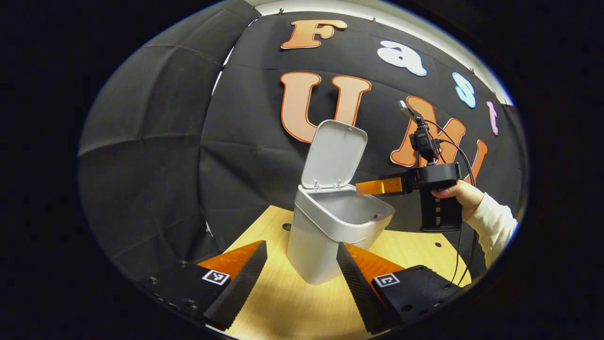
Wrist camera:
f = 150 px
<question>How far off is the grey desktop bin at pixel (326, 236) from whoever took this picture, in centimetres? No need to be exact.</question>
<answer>28 centimetres</answer>
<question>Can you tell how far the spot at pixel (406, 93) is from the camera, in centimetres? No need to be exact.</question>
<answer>39 centimetres</answer>
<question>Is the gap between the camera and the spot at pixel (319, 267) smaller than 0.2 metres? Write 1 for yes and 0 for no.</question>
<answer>0</answer>
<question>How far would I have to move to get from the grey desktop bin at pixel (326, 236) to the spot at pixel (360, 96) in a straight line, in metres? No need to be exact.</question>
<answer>0.49 metres</answer>
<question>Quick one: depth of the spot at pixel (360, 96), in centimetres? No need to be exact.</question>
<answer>42 centimetres</answer>
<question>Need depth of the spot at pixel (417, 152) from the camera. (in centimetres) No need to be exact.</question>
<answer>46 centimetres</answer>
